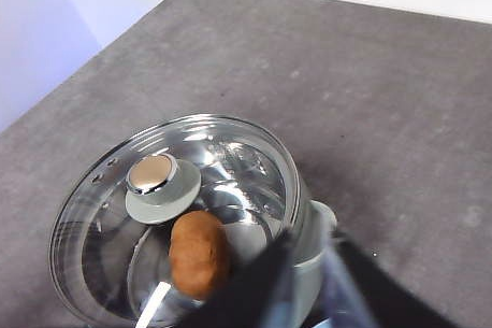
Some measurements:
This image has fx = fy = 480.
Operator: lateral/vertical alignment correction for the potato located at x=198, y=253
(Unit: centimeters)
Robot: Left: 10.8 cm; down: 19.4 cm.
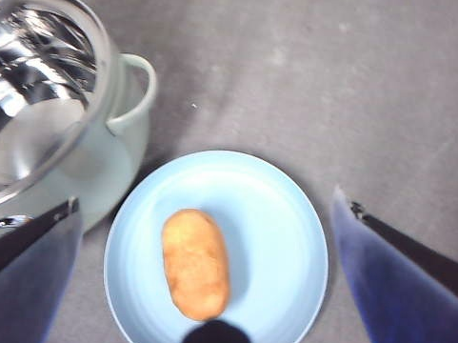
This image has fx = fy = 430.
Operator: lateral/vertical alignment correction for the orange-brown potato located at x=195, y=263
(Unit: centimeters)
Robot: Left: 1.1 cm; down: 16.1 cm.
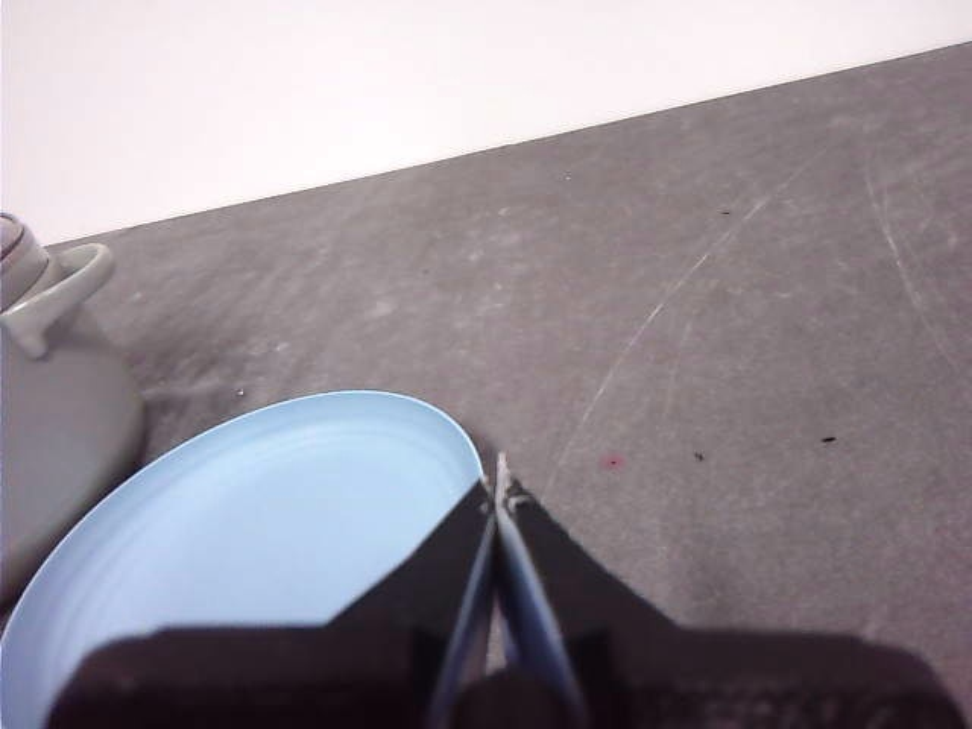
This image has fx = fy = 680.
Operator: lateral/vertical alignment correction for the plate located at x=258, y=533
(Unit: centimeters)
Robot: Left: 11.1 cm; down: 11.8 cm.
